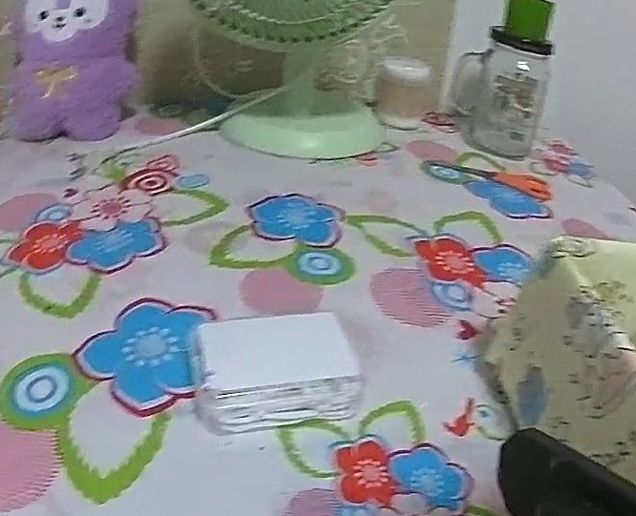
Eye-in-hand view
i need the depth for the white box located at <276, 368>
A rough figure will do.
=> Around 28 cm.
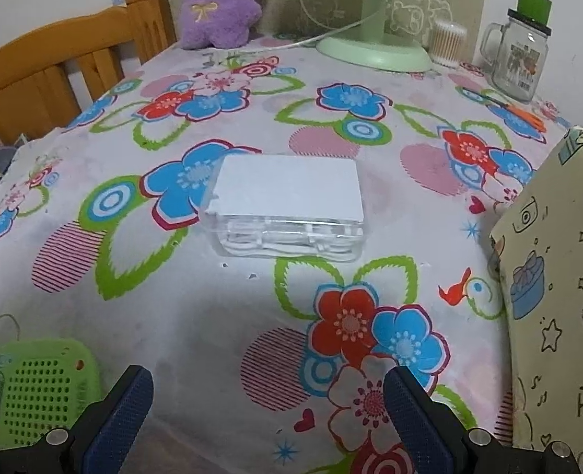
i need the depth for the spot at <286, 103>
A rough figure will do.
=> Around 29 cm.
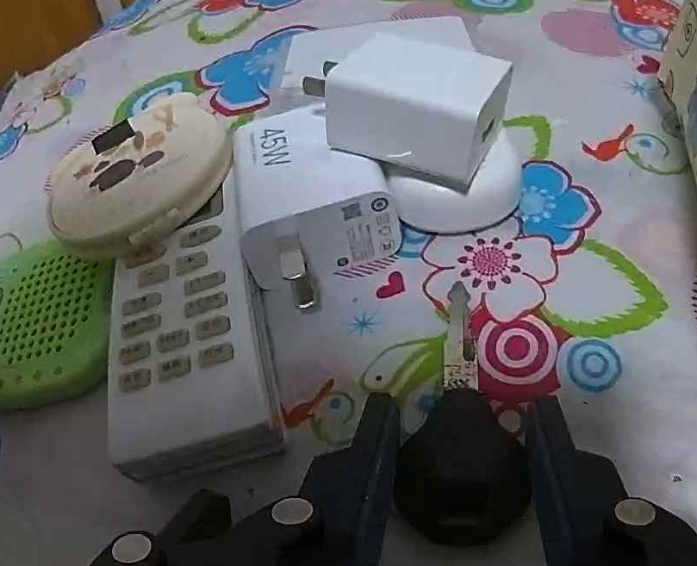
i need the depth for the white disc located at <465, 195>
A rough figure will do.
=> Around 15 cm.
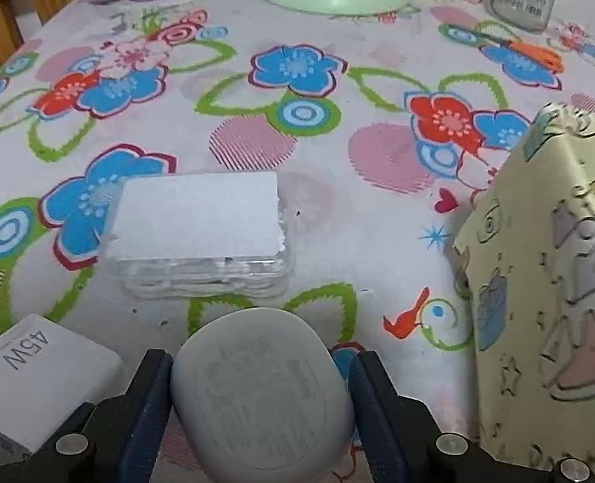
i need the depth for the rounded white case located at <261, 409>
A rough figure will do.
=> Around 10 cm.
